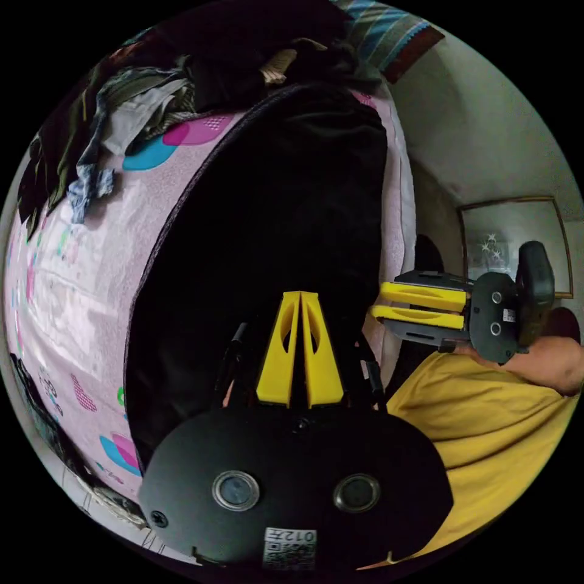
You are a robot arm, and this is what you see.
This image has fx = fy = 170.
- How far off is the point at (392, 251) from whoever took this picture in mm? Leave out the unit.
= 234
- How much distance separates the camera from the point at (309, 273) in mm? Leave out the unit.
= 198
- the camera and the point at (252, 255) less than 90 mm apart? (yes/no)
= No.
